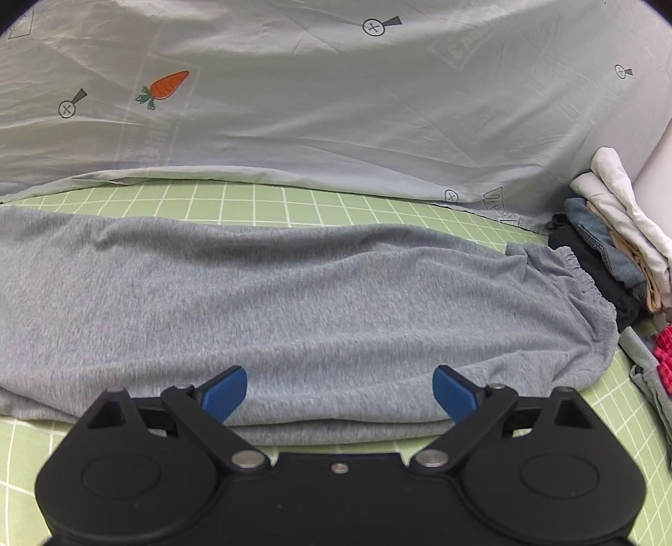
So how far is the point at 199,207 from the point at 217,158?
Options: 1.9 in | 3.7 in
3.7 in
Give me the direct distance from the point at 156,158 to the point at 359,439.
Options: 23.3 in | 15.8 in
15.8 in
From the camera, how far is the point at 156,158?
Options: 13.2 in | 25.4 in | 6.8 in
13.2 in
